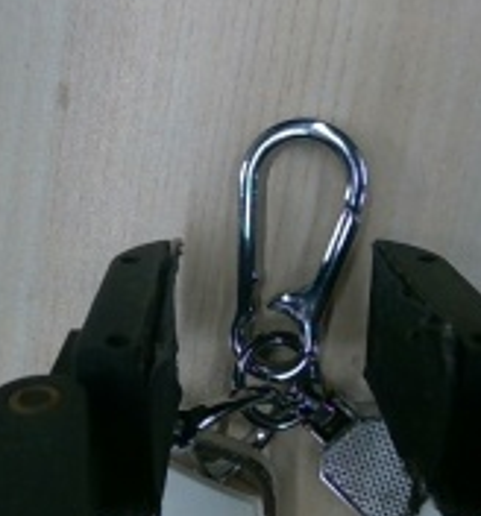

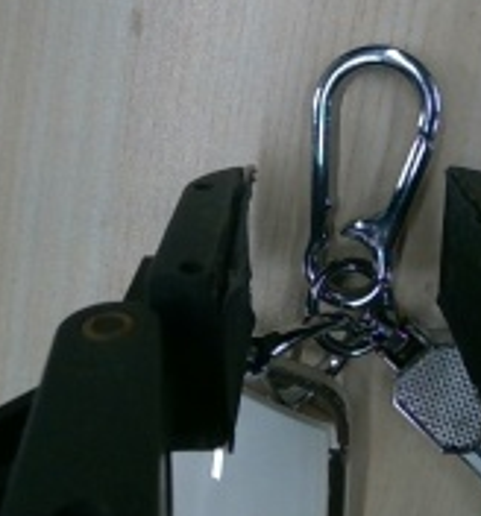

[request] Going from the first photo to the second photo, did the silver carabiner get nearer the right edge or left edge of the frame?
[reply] Right edge.
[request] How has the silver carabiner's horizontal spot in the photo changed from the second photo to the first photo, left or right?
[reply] Left.
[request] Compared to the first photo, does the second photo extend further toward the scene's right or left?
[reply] Left.
